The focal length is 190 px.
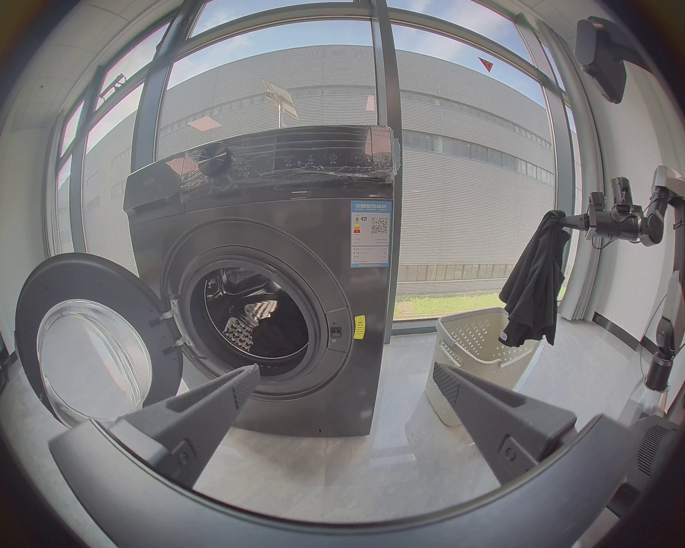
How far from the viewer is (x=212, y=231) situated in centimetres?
29.3

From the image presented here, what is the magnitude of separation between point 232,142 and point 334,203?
0.211 metres

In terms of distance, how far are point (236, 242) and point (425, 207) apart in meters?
0.912

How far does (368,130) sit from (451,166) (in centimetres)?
85.8

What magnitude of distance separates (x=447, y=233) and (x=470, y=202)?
231 mm

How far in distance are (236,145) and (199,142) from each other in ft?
3.264

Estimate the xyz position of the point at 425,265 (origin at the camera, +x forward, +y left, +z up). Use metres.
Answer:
(1.009, -0.479, 0.044)

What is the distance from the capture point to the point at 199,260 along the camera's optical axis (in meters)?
0.313

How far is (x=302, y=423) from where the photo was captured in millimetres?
462

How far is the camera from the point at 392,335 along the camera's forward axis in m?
1.073

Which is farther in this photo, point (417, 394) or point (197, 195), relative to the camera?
point (417, 394)

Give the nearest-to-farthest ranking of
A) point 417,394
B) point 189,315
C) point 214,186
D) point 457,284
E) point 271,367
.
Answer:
point 214,186 < point 189,315 < point 271,367 < point 417,394 < point 457,284

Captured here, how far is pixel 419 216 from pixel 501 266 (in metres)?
0.724

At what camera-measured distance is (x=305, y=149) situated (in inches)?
9.94

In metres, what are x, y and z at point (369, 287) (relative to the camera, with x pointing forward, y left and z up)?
(0.329, -0.050, -0.024)

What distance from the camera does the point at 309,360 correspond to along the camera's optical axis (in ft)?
1.267

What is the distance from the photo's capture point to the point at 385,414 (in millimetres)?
591

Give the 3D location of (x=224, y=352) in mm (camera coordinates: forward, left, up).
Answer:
(425, 316, -213)

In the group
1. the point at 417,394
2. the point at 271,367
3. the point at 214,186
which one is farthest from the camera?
the point at 417,394

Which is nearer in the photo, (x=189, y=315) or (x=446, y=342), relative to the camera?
(x=189, y=315)

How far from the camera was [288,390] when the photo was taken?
1.376 ft

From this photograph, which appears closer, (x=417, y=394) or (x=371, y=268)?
(x=371, y=268)

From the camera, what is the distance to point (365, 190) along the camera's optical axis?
0.905ft
